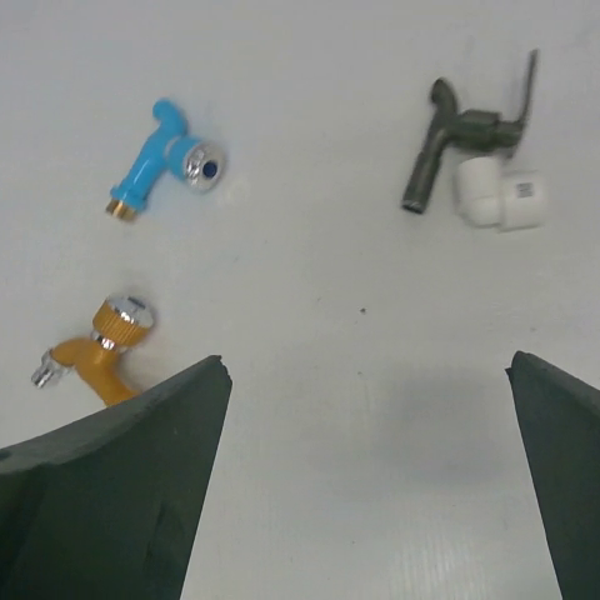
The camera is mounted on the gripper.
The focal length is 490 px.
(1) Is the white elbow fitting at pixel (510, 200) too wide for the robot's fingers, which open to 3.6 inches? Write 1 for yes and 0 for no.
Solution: 0
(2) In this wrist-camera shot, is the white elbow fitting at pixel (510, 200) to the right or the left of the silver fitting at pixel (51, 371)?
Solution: right
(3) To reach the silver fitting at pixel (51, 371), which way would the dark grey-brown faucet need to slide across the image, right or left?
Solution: left
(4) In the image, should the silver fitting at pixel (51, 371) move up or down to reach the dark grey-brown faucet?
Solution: up
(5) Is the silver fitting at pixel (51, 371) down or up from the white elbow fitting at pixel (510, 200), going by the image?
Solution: down
